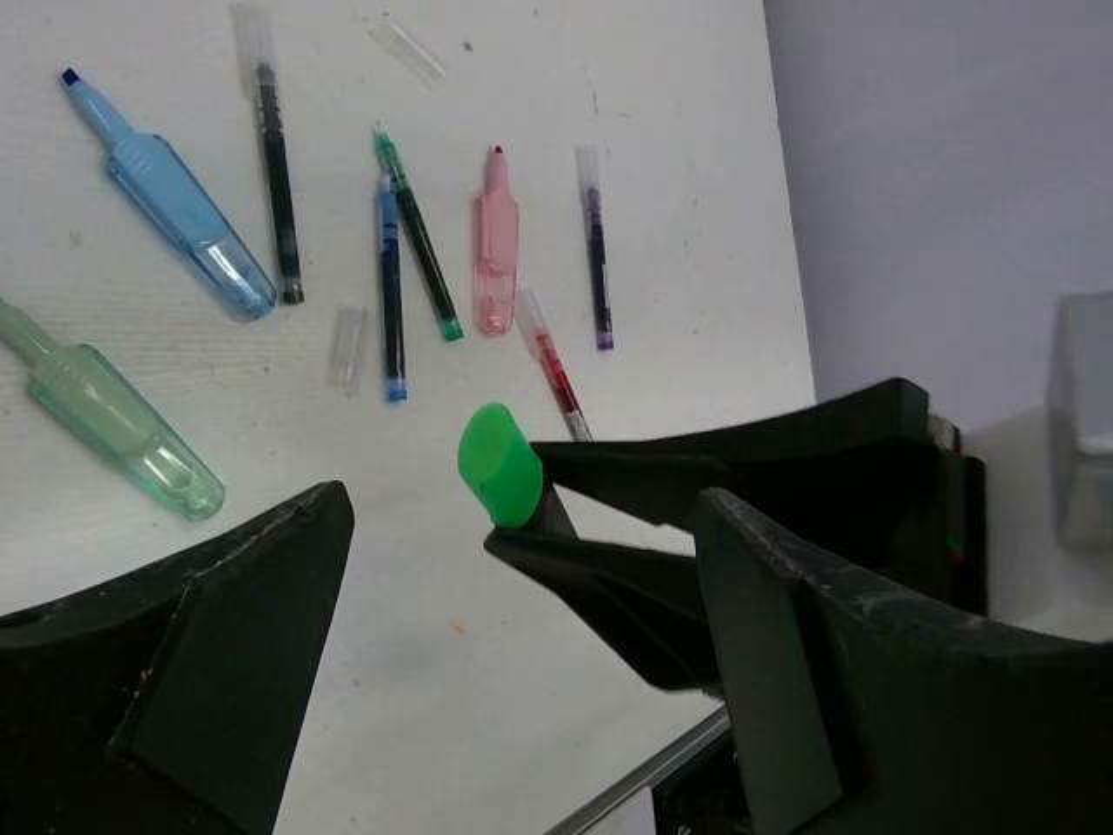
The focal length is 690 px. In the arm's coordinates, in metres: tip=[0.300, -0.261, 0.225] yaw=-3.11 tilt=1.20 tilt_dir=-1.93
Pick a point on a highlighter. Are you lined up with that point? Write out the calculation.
Highlighter: pixel (496, 467)
Spot straight below the gripper: (209, 514)
Gap right in the image ≈ 0.022 m
Gap up in the image ≈ 0.011 m
Image right, in the arm's axes = (cos(yaw), sin(yaw)) = (cos(-3.11), sin(-3.11)) = (-1.000, -0.032)
Image up, in the arm's axes = (-sin(yaw), cos(yaw)) = (0.032, -1.000)
Move = gap right × image right + gap up × image up = 0.022 × (-1.000, -0.032) + 0.011 × (0.032, -1.000) = (-0.022, -0.012) m
Target = tip + move = (0.300, -0.261) + (-0.022, -0.012) = (0.278, -0.273) m
Length of the move = √((-0.022)² + (-0.012)²) = 0.025 m
Lined up (within 0.02 m)? 0.025 ≥ 0.02, so no
